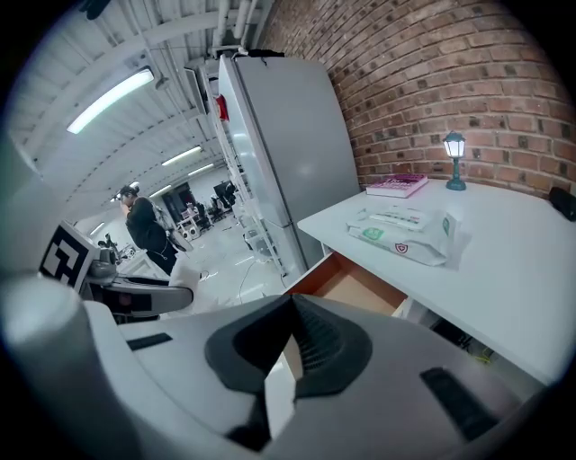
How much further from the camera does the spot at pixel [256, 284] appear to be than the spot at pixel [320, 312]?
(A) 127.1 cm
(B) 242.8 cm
(A) 127.1 cm
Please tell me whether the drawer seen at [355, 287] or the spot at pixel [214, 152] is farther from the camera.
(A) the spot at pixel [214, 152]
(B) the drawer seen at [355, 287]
(A) the spot at pixel [214, 152]
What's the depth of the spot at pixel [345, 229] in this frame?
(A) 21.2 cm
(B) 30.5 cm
(B) 30.5 cm
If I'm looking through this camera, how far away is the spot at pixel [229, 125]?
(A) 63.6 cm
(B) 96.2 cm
(A) 63.6 cm
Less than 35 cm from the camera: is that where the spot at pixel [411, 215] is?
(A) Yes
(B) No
(A) Yes
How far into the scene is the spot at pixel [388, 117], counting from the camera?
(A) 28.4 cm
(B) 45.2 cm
(B) 45.2 cm
